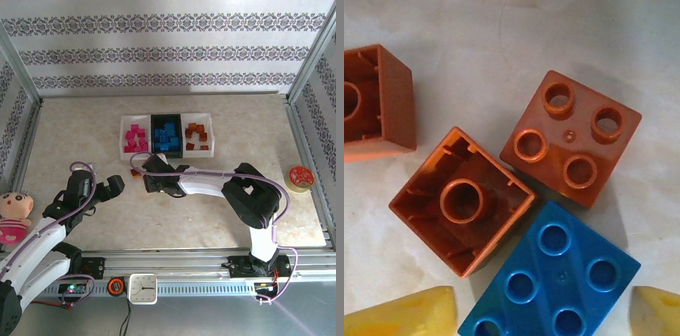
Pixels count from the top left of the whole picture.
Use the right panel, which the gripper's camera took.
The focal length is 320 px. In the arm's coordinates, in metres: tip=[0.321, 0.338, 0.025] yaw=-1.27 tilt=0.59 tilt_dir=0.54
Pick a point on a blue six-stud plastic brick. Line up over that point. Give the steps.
Blue six-stud plastic brick: at (554, 288)
Spot straight below the gripper: (543, 302)
Gap right in the picture ≈ 0.004 m
Gap up in the picture ≈ 0.005 m
Picture right, in the arm's axes = (cos(yaw), sin(yaw)) = (cos(-1.27), sin(-1.27)) = (0.296, -0.955)
Picture up, in the arm's axes = (-sin(yaw), cos(yaw)) = (0.955, 0.296)
Move = gap right × picture right + gap up × picture up = 0.004 × (0.296, -0.955) + 0.005 × (0.955, 0.296) = (0.006, -0.002) m
New position = tip + move = (0.321, 0.338) + (0.006, -0.002) = (0.327, 0.336) m
Distance to move = √(0.006² + (-0.002)²) = 0.006 m
Lined up already (within 0.02 m)? 0.006 < 0.02, so yes
